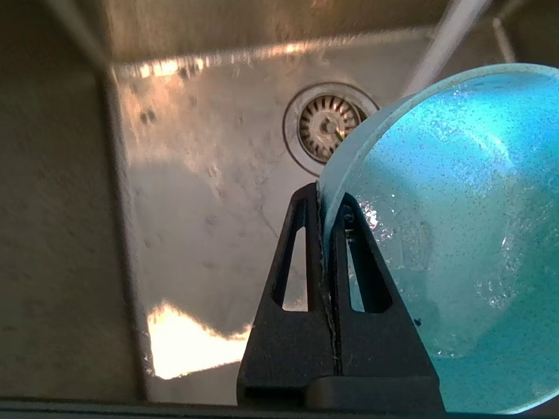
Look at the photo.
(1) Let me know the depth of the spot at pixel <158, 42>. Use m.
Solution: 0.382 m or so.
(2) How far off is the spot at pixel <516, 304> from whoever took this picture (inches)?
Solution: Roughly 7.6 in.
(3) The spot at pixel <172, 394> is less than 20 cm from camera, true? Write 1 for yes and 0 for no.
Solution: 0
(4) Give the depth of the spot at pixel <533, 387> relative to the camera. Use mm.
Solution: Looks like 163 mm.
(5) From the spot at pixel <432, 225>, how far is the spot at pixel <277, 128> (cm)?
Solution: They're about 24.4 cm apart.
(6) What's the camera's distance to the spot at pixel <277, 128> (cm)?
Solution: Depth: 40.5 cm.
